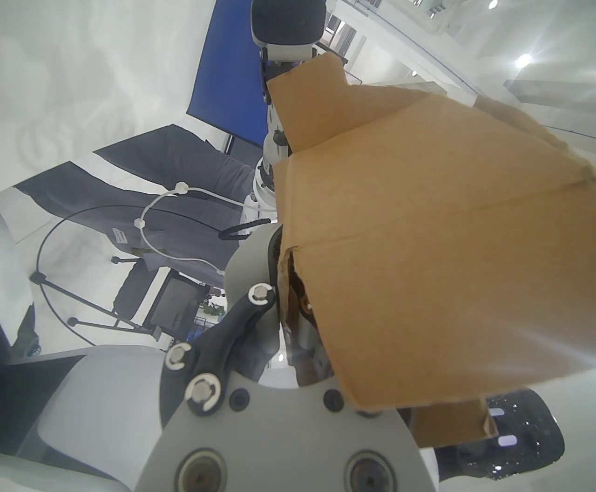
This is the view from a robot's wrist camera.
straight-line distance pixel x=246, y=37 to pixel x=109, y=67 (centimeters): 42
range to pixel x=165, y=152 (centimeters): 76
closer one (pixel x=109, y=67, pixel x=391, y=6): pixel x=109, y=67
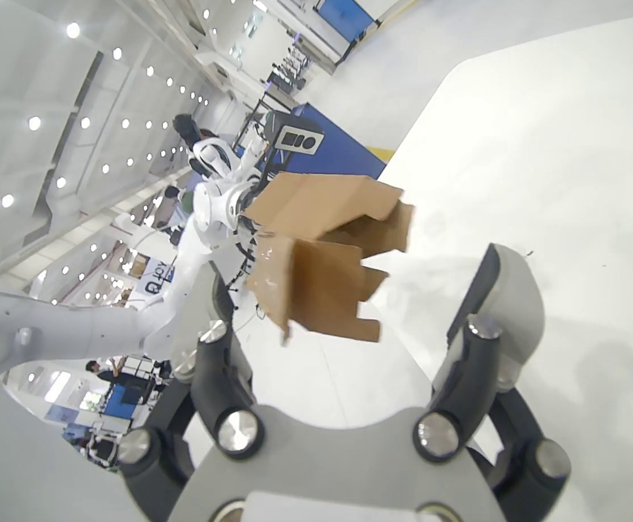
straight-line distance pixel x=561, y=83 to pixel x=380, y=14 (centimeters): 541
range to pixel x=561, y=83 (centimeters): 37
closer one (pixel x=473, y=264, pixel x=490, y=60): pixel x=473, y=264
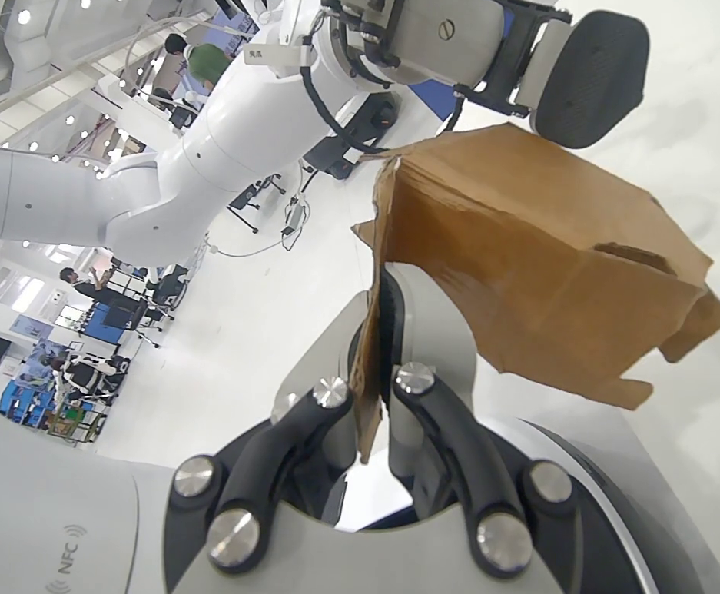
straight-line distance pixel x=11, y=262 to pixel x=706, y=201 (centimeters): 669
range to pixel x=131, y=562 (centimeters): 22
closer one (pixel x=87, y=355, pixel x=706, y=201): pixel x=706, y=201
